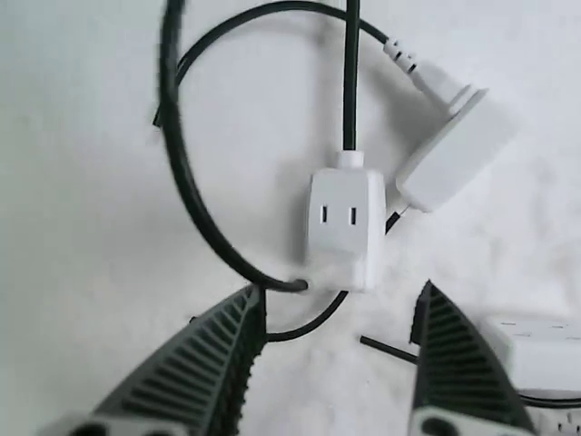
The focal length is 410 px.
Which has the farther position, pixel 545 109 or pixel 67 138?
pixel 67 138

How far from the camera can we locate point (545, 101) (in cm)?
17.5

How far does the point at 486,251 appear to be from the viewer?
0.19 m

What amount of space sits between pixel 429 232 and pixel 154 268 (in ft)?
0.45

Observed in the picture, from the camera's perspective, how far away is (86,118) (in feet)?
0.66

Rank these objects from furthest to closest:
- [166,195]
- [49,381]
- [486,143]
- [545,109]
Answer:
[49,381], [166,195], [545,109], [486,143]

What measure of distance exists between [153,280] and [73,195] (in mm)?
59

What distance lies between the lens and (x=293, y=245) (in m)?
0.20

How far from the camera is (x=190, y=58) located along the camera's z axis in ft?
0.63

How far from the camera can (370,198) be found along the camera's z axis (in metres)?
0.16

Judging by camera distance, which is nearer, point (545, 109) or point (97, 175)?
point (545, 109)

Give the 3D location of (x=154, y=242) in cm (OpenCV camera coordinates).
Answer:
(-7.0, 1.2, 20.7)

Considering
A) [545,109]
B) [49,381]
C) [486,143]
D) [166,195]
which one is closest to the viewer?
[486,143]

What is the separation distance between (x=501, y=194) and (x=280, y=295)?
0.11m

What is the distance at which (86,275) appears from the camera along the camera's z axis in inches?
8.44

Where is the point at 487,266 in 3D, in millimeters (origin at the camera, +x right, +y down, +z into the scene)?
(89, 22, 188)

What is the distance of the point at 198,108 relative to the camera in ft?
0.64

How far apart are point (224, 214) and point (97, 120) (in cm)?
7.8

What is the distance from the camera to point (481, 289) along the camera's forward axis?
0.622 feet

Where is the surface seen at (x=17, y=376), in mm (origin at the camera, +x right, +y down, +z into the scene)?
(-153, 88, 228)

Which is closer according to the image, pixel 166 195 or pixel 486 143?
pixel 486 143

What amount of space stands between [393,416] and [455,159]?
0.428 feet

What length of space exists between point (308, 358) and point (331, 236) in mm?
74
